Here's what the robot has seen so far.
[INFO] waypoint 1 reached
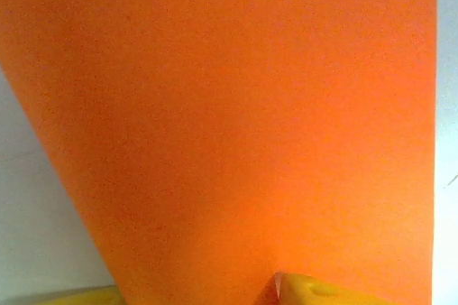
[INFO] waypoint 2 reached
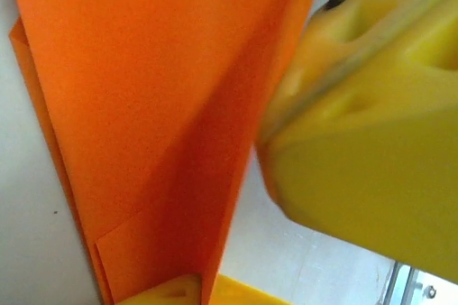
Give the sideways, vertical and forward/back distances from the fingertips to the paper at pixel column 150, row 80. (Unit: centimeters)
Move the gripper 1.2 centimetres to the left, 5.3 centimetres up and 1.3 centimetres forward.
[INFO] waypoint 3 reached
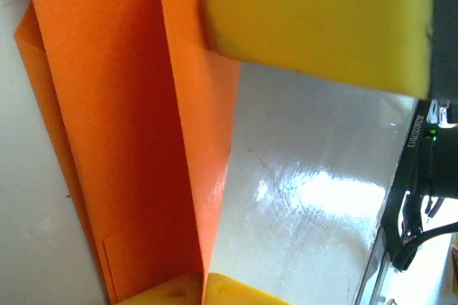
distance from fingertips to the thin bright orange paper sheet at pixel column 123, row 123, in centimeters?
It measures 5.0 centimetres.
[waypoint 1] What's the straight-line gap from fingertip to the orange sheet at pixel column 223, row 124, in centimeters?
About 4.7 centimetres from the orange sheet at pixel column 223, row 124.
